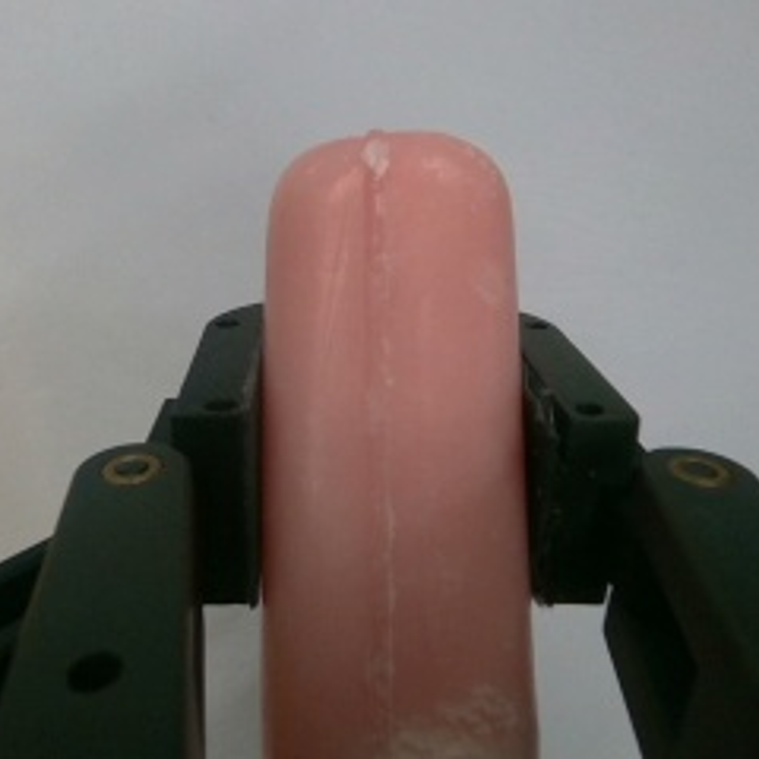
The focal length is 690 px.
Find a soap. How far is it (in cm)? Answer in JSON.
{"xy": [393, 523], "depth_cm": 7.4}
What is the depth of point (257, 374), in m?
0.089
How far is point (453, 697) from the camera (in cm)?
7.1
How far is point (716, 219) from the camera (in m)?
0.201
